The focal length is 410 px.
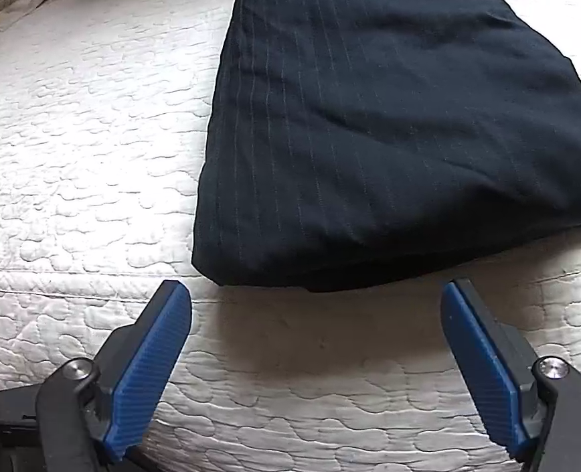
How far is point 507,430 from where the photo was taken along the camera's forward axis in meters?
0.07

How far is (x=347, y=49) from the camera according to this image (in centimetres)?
21.1

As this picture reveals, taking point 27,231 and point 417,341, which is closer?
point 417,341

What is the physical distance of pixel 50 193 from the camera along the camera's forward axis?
0.27m

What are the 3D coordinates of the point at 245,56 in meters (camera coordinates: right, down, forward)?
(-0.029, -0.107, 0.231)

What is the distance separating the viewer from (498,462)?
18.2cm

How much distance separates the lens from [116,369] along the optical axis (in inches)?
3.15

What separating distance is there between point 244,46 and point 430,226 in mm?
165

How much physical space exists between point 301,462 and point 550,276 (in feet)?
0.56

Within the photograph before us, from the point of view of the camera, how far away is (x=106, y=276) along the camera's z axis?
23.5cm

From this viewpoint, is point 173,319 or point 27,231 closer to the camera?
point 173,319

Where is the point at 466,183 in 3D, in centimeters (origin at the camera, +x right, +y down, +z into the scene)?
(6.9, -2.0, 15.1)

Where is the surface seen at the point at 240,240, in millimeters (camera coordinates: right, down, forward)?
(-21, 2, 173)

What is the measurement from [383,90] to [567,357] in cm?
17.6

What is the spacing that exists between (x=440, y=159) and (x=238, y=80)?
0.13 metres

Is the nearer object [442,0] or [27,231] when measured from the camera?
[442,0]

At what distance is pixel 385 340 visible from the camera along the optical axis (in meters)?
0.20

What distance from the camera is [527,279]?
7.88 inches

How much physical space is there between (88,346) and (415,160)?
20.8 cm

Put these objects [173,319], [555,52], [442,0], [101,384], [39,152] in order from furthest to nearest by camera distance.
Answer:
1. [39,152]
2. [442,0]
3. [555,52]
4. [173,319]
5. [101,384]

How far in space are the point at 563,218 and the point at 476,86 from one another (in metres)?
0.08

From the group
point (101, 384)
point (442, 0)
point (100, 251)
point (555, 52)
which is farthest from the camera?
point (100, 251)

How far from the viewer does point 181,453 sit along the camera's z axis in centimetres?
21.8
